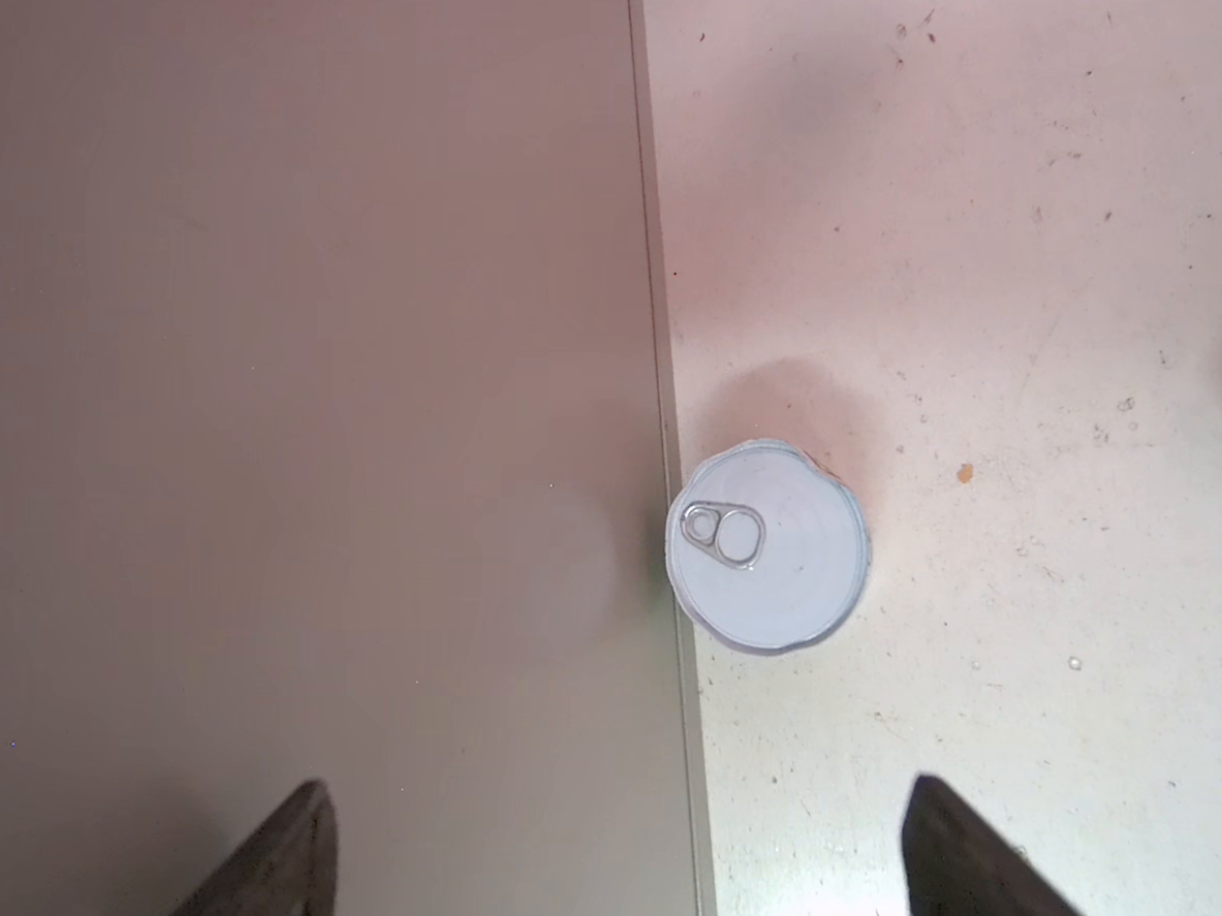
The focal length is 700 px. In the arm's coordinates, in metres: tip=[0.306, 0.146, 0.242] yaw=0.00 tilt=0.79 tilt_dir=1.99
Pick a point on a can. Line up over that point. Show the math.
Can: at (769, 546)
Going straight down, the gripper lands at: (801, 671)
Gap right in the picture ≈ -0.002 m
Gap up in the picture ≈ 0.046 m
Picture right, in the arm's axes = (cos(yaw), sin(yaw)) = (cos(0.00), sin(0.00)) = (1.000, 0.000)
Picture up, in the arm's axes = (-sin(yaw), cos(yaw)) = (0.000, 1.000)
Move = gap right × picture right + gap up × picture up = -0.002 × (1.000, 0.000) + 0.046 × (0.000, 1.000) = (-0.002, 0.046) m
Target = tip + move = (0.306, 0.146) + (-0.002, 0.046) = (0.304, 0.192) m
Length of the move = √((-0.002)² + 0.046²) = 0.046 m
Lined up before the move (within 0.02 m)? 0.046 ≥ 0.02, so no
